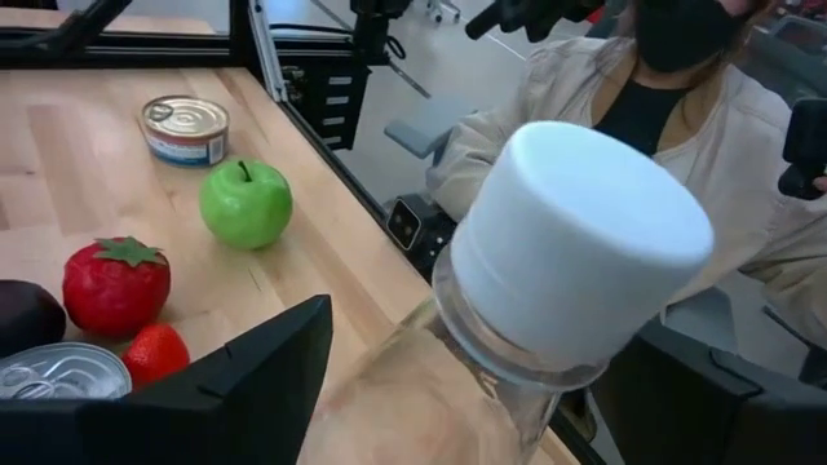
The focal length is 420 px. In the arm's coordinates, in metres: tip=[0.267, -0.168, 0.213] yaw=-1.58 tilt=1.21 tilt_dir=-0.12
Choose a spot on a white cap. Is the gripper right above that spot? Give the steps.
White cap: pixel (583, 246)
Going straight down, the gripper lands: below the image
Offset right in the image ≈ -0.003 m
Offset up in the image ≈ -0.030 m (measured in the arm's xy plane; from this camera angle, the point appears above the landing spot)
Image right, in the arm's axes = (cos(yaw), sin(yaw)) = (cos(-1.58), sin(-1.58)) = (-0.009, -1.000)
Image up, in the arm's axes = (-sin(yaw), cos(yaw)) = (1.000, -0.009)
Move = offset right * image right + offset up * image up = -0.003 * (-0.009, -1.000) + (-0.030) * (1.000, -0.009) = (-0.030, 0.003) m
Goal = tip + move = (0.267, -0.168) + (-0.030, 0.003) = (0.237, -0.165) m
Length of the move = sqrt((-0.030)^2 + 0.003^2) = 0.030 m
Lined up (within 0.02 m)? 0.030 >= 0.02, so no
